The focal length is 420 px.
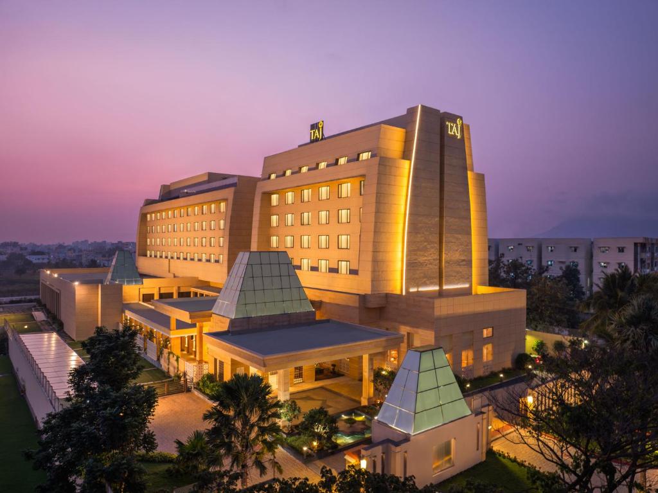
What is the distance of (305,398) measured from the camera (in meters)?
33.9

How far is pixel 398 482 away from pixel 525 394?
17.1 metres

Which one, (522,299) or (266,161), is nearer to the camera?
(522,299)

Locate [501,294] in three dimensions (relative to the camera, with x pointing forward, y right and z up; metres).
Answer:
(40.59, 16.49, -4.61)

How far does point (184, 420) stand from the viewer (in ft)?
96.6

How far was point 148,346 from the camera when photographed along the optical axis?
153 feet

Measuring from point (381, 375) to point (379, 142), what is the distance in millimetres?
21479

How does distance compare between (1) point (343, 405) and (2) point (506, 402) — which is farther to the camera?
(1) point (343, 405)

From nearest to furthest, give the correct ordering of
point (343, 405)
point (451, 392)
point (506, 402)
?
point (451, 392) → point (506, 402) → point (343, 405)

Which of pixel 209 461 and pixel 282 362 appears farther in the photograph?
pixel 282 362

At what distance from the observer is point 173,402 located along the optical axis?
3294cm

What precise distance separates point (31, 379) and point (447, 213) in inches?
1608

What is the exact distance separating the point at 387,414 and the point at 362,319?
680 inches

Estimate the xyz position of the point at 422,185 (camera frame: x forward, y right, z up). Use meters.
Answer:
(41.12, 9.05, 5.91)

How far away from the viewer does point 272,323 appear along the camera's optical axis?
36.9 metres

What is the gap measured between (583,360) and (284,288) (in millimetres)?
24521

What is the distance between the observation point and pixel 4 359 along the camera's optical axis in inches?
2136

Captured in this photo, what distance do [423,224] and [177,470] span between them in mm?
29130

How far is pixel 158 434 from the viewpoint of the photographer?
1073 inches

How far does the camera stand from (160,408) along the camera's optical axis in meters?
31.8

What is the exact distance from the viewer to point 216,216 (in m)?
62.8

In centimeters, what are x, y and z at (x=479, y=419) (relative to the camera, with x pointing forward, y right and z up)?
(2348, 830, -956)

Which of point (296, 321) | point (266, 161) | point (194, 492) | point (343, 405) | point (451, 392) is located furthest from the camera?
point (266, 161)
